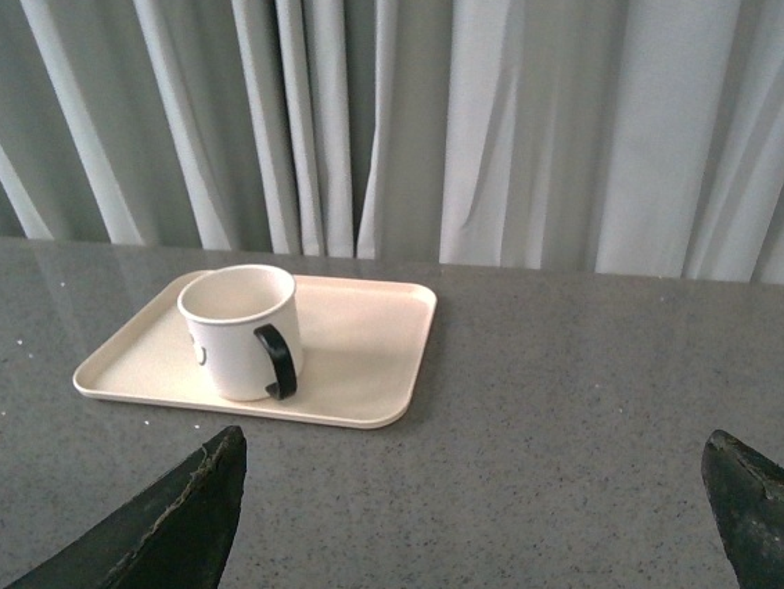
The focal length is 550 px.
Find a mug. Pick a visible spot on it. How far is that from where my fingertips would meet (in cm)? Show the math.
Where the fingertips would meet: at (473, 445), depth ~ 10.0 cm
Mug: at (245, 362), depth ~ 44.8 cm
Ahead = object depth - fingertip depth = 44.8 - 10.0 = 34.8 cm
Right of the fingertips ~ -15.7 cm
Down from the fingertips ~ 1.1 cm
Straight-line distance = sqrt(ahead**2 + right**2 + down**2) = sqrt(34.8**2 + (-15.7)**2 + 1.1**2) = 38.2 cm
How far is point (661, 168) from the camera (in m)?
0.578
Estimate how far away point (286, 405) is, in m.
0.472
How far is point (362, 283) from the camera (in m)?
0.640
